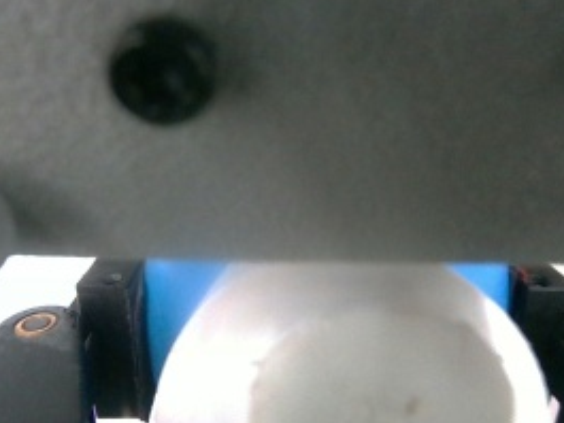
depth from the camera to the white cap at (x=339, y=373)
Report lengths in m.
About 0.059 meters
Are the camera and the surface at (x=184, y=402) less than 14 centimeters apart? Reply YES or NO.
YES
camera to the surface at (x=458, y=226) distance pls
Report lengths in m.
About 0.051 meters
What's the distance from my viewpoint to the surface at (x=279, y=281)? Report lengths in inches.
About 2.4 inches
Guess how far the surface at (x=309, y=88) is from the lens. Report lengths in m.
About 0.042 meters
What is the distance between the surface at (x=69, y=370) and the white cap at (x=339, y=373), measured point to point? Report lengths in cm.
About 3.6 centimeters
